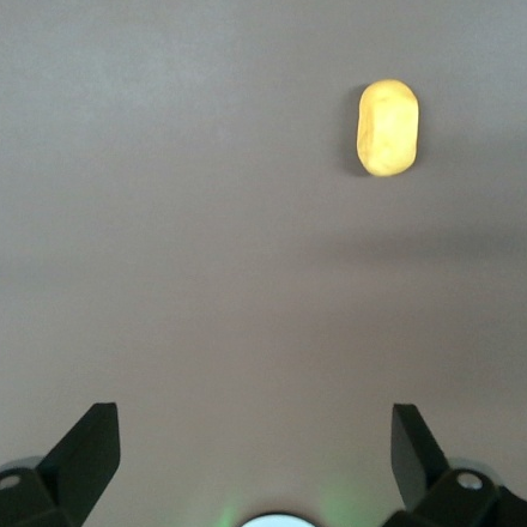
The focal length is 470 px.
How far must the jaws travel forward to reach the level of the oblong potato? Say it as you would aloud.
eleven inches
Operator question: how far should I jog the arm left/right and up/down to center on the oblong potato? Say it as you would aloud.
right four inches; up six inches
